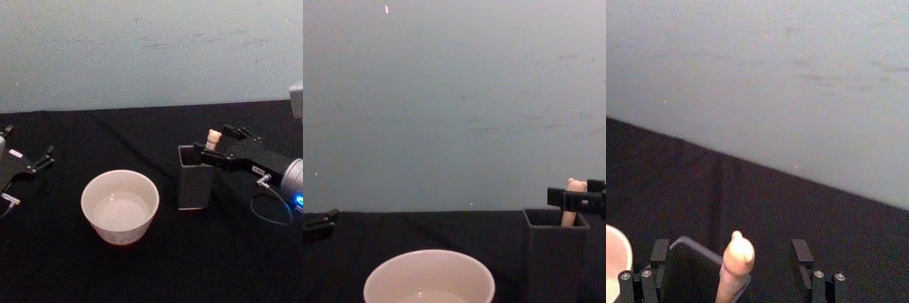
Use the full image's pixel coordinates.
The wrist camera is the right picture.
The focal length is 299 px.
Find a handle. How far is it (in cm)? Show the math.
Pixel: (733, 275)
Opposite edges: (720, 268), (750, 274)
Size in pixels = sqrt((750 - 720)**2 + (274 - 268)**2) = 31 px
Actual size ~ 1.7 cm
Depth = focal length * actual size / size in pixels = 299 * 1.7 / 31 = 16.4 cm
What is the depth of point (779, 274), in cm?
34.2
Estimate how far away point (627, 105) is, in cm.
69.3
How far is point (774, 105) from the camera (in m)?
0.447
